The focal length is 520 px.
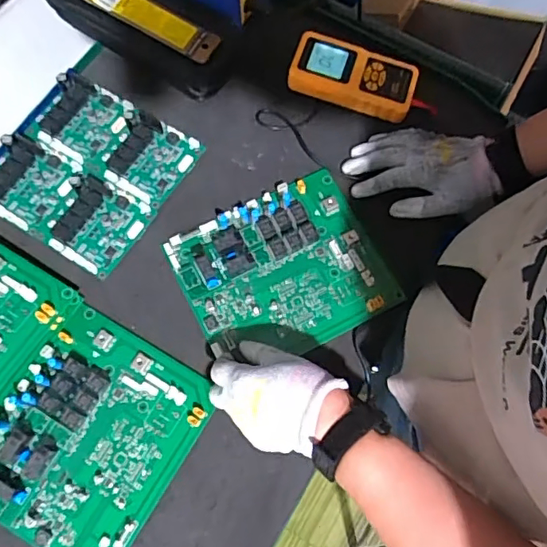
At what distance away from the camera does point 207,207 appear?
1.858ft

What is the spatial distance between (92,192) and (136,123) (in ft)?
0.305

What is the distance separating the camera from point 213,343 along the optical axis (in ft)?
1.680

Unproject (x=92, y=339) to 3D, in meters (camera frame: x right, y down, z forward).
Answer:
(-0.180, 0.066, 0.512)

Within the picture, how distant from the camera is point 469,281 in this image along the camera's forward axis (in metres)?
0.403

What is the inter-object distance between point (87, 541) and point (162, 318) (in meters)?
0.212

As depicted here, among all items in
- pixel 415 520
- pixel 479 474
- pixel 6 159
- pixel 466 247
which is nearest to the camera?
pixel 415 520

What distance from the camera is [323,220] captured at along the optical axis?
0.562 metres

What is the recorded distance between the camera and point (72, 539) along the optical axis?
0.452 m

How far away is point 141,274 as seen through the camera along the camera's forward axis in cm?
53.9

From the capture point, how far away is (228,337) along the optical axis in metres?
0.515

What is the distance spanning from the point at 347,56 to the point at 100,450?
1.621 feet

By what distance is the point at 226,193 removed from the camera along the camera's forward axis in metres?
0.574

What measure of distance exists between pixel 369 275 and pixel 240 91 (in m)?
0.260

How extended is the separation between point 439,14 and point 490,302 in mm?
843

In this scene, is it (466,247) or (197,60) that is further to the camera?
(197,60)

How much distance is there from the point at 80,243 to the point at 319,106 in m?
0.311

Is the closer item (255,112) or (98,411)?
(98,411)

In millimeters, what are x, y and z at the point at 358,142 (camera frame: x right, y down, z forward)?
(97, -148, 596)

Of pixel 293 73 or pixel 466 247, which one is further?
pixel 293 73

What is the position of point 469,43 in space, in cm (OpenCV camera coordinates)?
(37.3, -43.8, 100.7)

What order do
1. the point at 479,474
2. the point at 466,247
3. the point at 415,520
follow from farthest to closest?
the point at 466,247 → the point at 479,474 → the point at 415,520

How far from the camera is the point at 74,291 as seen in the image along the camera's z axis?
1.702 feet
